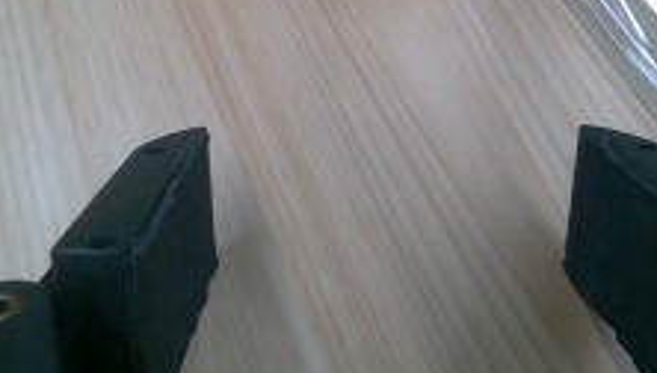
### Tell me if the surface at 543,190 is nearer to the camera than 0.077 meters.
No

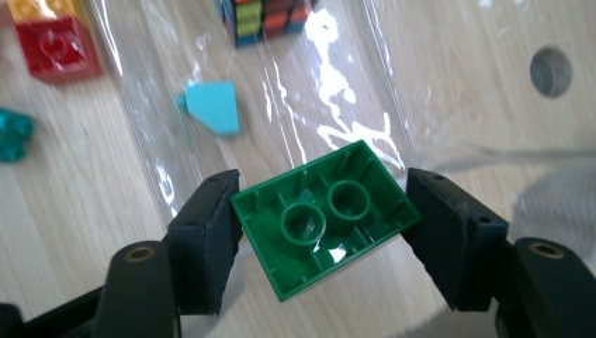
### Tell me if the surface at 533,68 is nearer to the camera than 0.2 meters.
No

